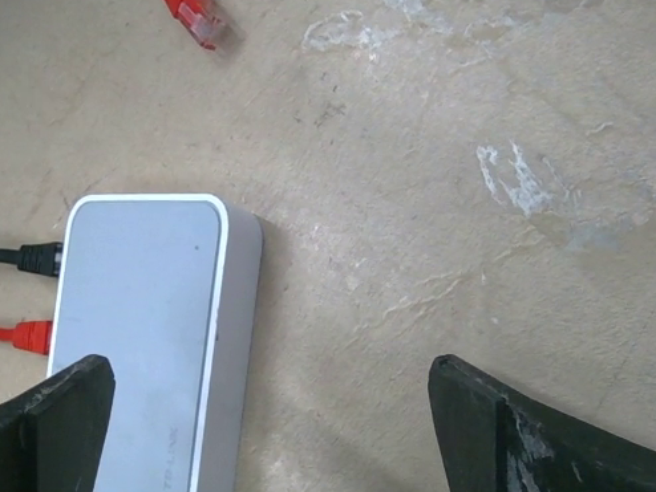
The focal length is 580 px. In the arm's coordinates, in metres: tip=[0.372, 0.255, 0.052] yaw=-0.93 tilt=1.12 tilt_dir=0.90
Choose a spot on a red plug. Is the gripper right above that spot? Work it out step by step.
Red plug: at (197, 12)
Going straight down, the gripper lands at: (323, 414)
Error right in the image: about -0.034 m
Error up in the image: about 0.140 m
Image right, in the arm's axes = (cos(yaw), sin(yaw)) = (cos(-0.93), sin(-0.93)) = (0.598, -0.802)
Image up, in the arm's axes = (-sin(yaw), cos(yaw)) = (0.802, 0.598)
Move = error right * image right + error up * image up = -0.034 * (0.598, -0.802) + 0.140 * (0.802, 0.598) = (0.092, 0.111) m
New position = tip + move = (0.372, 0.255) + (0.092, 0.111) = (0.464, 0.366) m
Distance to move = sqrt(0.092^2 + 0.111^2) = 0.144 m
Lined up (within 0.02 m)? 0.144 >= 0.02, so no
